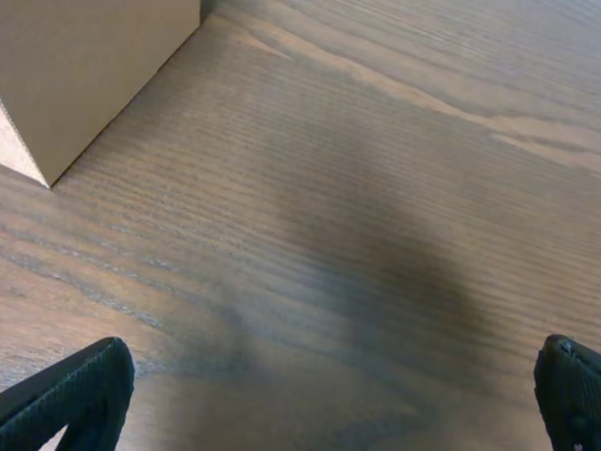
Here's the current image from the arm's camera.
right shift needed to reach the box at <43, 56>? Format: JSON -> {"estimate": false}
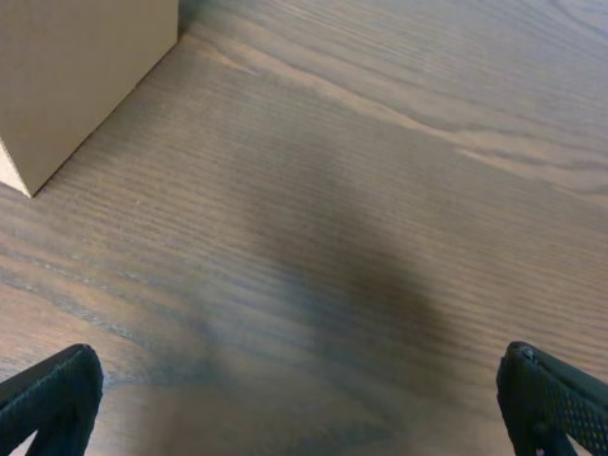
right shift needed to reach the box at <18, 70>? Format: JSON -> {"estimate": false}
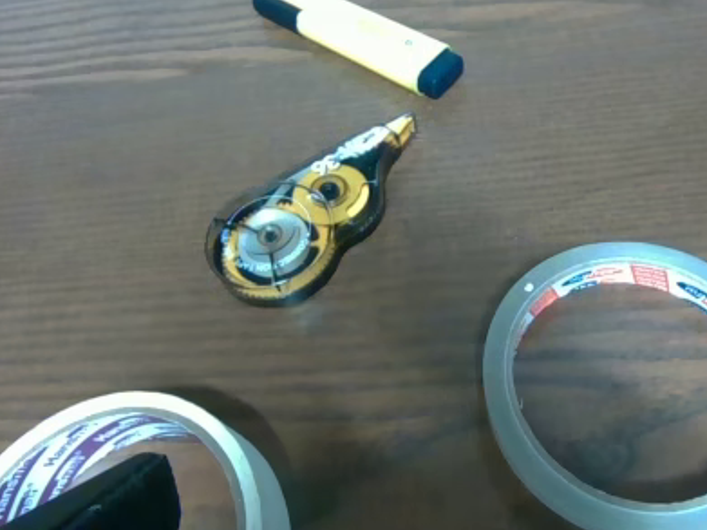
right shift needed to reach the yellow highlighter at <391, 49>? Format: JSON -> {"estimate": false}
